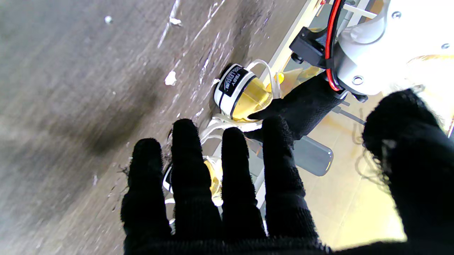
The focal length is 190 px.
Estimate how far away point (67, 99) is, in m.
0.082
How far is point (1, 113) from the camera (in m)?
0.062
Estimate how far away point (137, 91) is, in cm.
12.2
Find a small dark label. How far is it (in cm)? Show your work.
Pixel: (237, 73)
Edges: (223, 92), (242, 67)
Apparent span = √((242 − 223)² + (92 − 67)²) = 31 px
Actual span ≈ 4.1 cm
Distance = focal length × actual span ÷ apparent span = 190 × 4.1 ÷ 31 = 25.1 cm
